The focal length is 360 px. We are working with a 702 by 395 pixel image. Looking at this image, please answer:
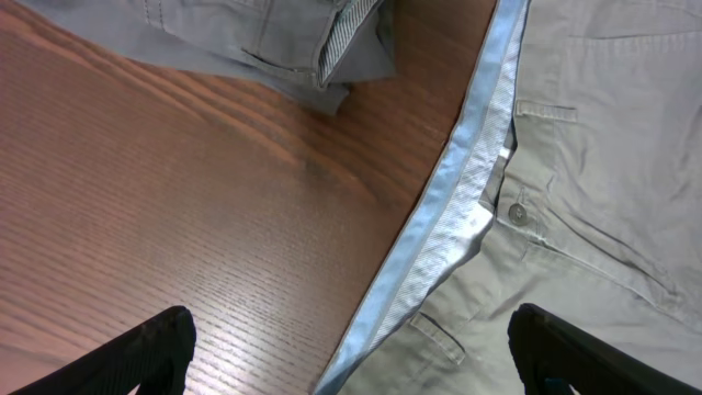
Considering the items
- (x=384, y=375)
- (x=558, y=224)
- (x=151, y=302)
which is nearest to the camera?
(x=151, y=302)

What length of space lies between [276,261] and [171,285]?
75 millimetres

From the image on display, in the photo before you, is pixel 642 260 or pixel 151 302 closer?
pixel 151 302

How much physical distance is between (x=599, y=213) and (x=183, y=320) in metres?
0.320

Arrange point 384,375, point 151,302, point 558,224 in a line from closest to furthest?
point 151,302 → point 384,375 → point 558,224

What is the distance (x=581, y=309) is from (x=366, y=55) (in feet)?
0.866

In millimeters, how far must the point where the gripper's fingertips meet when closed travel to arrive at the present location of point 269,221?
175

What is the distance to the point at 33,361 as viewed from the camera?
0.776 feet

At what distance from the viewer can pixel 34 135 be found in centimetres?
23.9

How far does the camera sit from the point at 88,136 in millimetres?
243

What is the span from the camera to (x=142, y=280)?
0.246m

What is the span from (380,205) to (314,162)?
58 mm

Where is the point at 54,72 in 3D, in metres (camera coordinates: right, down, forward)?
(-0.205, -0.086, 0.241)

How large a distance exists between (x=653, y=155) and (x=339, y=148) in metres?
0.268

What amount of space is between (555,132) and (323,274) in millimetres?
218

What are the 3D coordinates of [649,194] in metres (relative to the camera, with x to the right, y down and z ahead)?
(0.251, -0.003, 0.299)

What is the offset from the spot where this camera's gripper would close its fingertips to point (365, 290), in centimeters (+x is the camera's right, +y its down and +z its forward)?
(1.0, 3.5, 17.1)

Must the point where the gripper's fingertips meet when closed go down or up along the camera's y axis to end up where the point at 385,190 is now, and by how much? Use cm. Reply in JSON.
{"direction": "up", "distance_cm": 4.0}

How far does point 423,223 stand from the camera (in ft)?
0.895

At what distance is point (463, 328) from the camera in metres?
0.276

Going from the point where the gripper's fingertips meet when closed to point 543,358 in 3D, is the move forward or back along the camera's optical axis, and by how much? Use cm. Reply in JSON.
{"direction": "back", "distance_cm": 1.7}

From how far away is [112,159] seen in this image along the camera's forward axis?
245 millimetres

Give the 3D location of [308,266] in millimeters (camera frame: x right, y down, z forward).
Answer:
(-33, 50, 261)

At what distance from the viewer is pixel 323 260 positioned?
26.3 centimetres

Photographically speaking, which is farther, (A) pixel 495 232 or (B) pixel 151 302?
(A) pixel 495 232

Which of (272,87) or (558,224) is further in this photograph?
(558,224)

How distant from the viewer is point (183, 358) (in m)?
0.091
